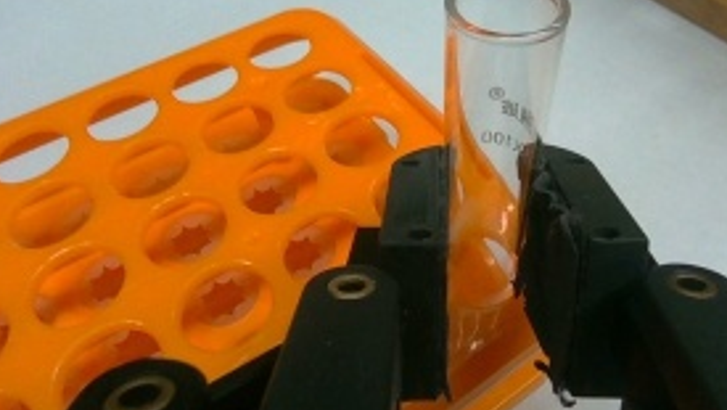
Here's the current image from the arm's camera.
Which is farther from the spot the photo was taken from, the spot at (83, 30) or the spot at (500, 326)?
The spot at (83, 30).
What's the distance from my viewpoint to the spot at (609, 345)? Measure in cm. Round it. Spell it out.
Eight centimetres.
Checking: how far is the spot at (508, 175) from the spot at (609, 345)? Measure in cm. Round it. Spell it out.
Three centimetres.
